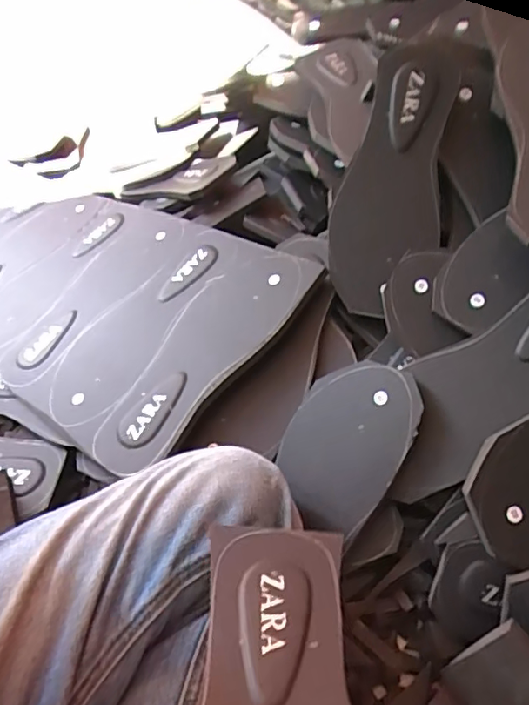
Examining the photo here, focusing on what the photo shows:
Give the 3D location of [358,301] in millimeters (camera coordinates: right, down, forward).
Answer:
(87, -47, 502)

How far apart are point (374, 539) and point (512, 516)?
103mm

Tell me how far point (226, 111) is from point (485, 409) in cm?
54.4

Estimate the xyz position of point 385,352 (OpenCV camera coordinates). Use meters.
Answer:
(0.110, 0.000, 0.492)

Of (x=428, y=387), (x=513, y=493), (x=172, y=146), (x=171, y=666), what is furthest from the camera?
(x=172, y=146)

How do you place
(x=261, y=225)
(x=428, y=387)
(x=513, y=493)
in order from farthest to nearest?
(x=261, y=225) → (x=428, y=387) → (x=513, y=493)

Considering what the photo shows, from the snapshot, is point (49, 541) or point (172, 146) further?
point (172, 146)

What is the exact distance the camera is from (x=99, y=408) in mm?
496

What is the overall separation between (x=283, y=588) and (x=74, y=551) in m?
0.140

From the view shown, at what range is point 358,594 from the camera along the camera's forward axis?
16.49 inches

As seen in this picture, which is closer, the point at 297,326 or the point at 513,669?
the point at 513,669

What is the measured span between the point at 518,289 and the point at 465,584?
0.757 ft

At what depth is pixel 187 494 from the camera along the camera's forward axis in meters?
0.359

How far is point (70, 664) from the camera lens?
0.313 meters

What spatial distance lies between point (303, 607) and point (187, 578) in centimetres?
8.0

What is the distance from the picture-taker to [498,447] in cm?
38.8

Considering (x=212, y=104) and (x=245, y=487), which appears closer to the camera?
(x=245, y=487)

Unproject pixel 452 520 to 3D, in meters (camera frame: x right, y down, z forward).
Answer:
(0.142, 0.127, 0.408)

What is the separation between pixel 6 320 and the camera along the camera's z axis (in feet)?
1.998

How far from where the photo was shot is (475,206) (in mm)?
515

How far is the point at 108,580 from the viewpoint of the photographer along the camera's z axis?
0.334 metres

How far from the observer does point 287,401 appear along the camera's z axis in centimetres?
50.5

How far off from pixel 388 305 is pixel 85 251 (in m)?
0.371
